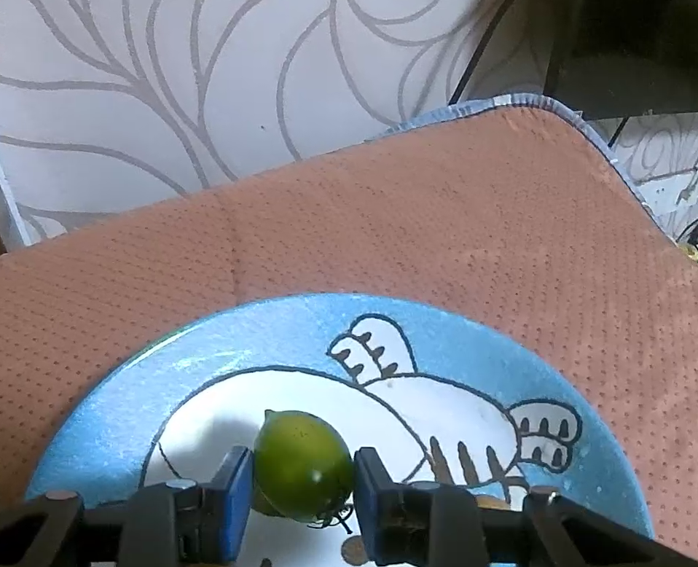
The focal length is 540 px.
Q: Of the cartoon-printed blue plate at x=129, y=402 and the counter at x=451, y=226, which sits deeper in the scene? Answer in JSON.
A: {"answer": "counter"}
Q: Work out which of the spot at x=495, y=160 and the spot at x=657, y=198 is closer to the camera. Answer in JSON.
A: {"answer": "spot at x=495, y=160"}
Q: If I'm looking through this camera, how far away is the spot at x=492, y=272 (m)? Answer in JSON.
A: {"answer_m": 0.284}
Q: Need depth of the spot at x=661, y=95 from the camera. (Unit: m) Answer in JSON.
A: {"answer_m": 0.514}
